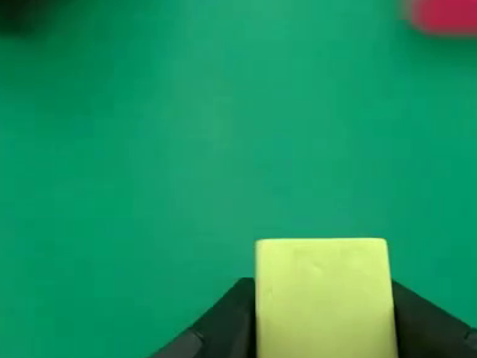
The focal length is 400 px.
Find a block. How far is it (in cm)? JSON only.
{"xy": [326, 328], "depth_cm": 8.2}
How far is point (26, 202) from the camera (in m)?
0.176
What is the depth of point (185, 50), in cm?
20.3
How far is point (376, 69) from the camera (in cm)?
20.4
